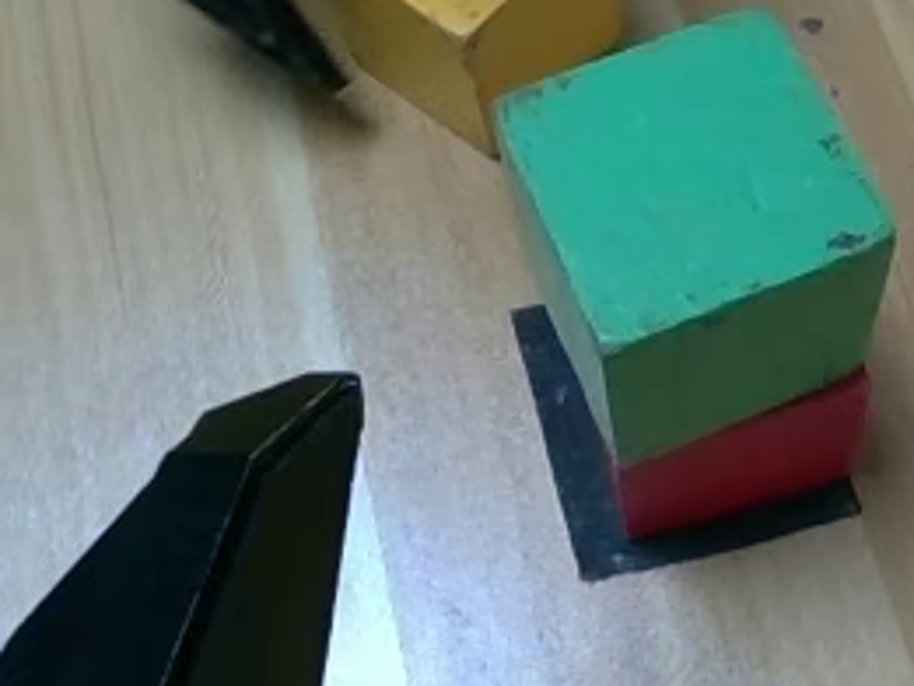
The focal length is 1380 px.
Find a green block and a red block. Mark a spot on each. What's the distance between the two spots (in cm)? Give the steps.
Green block: at (705, 218), depth ≈ 18.1 cm
Red block: at (800, 446), depth ≈ 22.3 cm
Gap in the image plane ≈ 3.7 cm
Depth gap = 22.3 - 18.1 = 4.2 cm
Total distance = √(gap in the image plane² + depth gap²) = √(3.7² + 4.2²) = 5.6 cm
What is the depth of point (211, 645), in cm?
8.7
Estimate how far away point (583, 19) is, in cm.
27.0
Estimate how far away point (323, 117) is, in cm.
28.4
